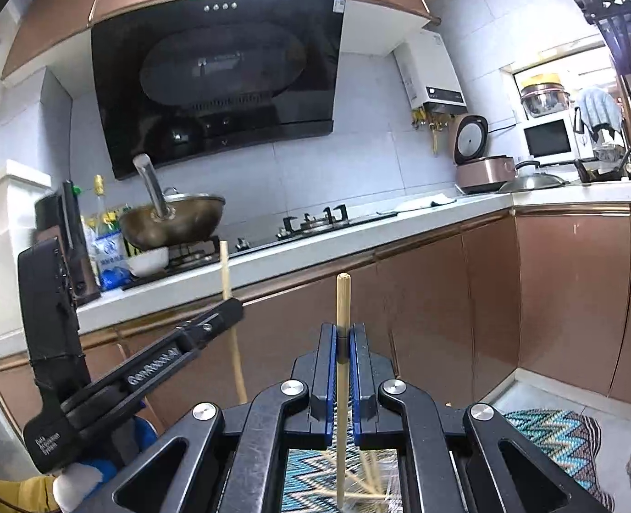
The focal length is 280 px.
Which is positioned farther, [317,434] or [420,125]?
[420,125]

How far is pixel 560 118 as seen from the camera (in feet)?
2.670

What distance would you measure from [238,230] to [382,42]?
114.1 centimetres

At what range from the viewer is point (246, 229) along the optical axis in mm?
1075

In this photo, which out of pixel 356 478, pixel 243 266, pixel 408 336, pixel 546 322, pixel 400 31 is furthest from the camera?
pixel 400 31

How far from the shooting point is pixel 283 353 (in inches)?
21.69

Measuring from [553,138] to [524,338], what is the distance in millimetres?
941

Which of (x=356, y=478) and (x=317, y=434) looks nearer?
(x=317, y=434)

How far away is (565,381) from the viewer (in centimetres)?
65.9

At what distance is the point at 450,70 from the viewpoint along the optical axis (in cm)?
120.1

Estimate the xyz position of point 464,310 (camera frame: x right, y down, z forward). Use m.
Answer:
(0.428, 0.157, 0.728)

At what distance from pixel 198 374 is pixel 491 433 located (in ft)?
1.817

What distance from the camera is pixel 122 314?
0.431 metres

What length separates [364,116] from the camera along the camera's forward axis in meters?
1.212

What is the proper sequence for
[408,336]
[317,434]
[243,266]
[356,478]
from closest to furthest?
1. [317,434]
2. [356,478]
3. [243,266]
4. [408,336]

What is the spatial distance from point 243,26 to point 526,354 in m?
1.552

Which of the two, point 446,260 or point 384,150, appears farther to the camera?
point 384,150

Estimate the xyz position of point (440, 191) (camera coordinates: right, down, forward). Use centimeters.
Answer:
(65.9, -35.1, 137.3)

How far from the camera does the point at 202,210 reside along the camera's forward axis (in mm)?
665

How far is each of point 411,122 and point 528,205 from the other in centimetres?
80.2

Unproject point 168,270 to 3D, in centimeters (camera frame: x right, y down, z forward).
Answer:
(-34.5, 3.2, 59.9)

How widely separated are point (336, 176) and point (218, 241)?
0.613m

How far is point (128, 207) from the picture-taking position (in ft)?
2.715
